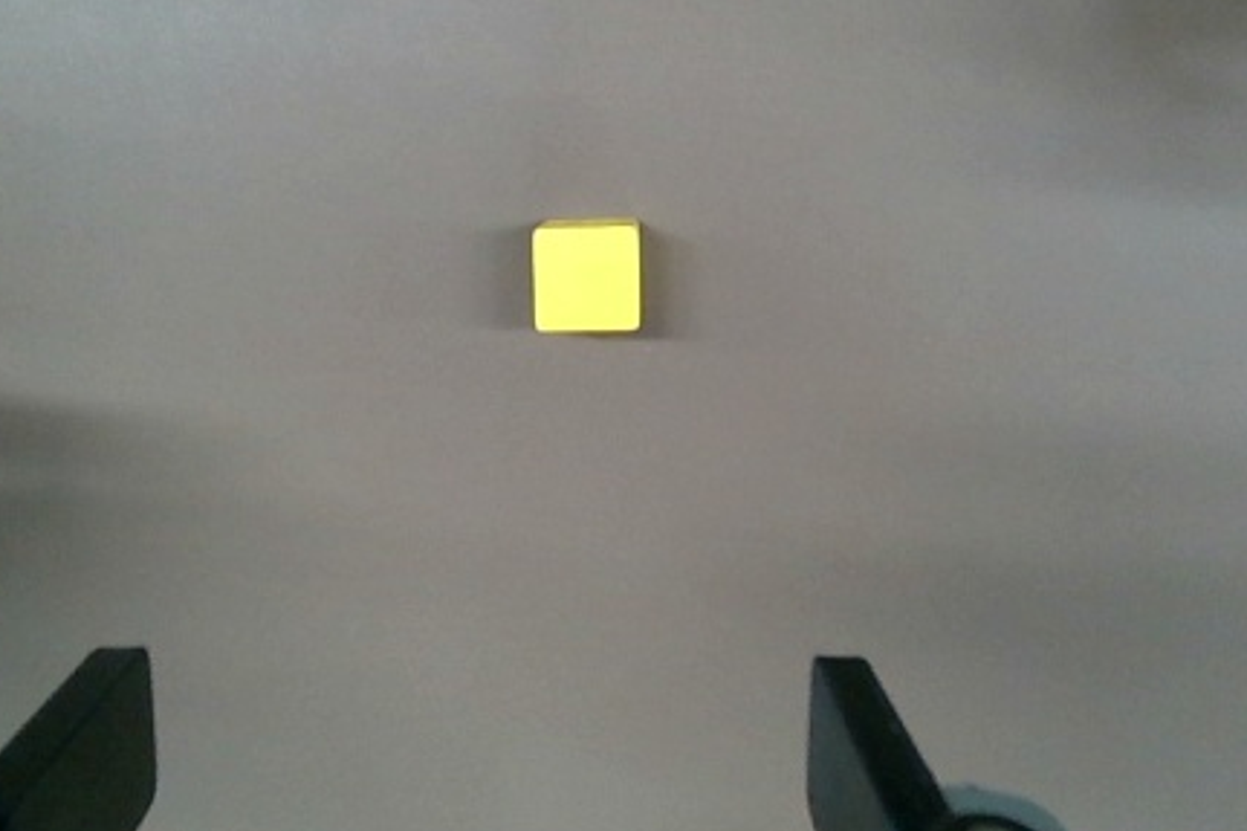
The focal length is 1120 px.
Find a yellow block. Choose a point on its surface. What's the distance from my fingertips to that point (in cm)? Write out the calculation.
Where the fingertips would meet: pixel (491, 684), depth ≈ 16.4 cm
Yellow block: pixel (588, 259), depth ≈ 53.1 cm
Ahead = object depth - fingertip depth = 53.1 - 16.4 = 36.7 cm
Right of the fingertips ≈ 2.2 cm
Down from the fingertips ≈ -6.8 cm
Total distance = √(ahead² + right² + down²) = √(36.7² + 2.2² + (-6.8)²) = 37.4 cm
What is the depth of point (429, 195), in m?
0.58
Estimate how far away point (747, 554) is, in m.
0.60
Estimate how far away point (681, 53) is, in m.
0.56
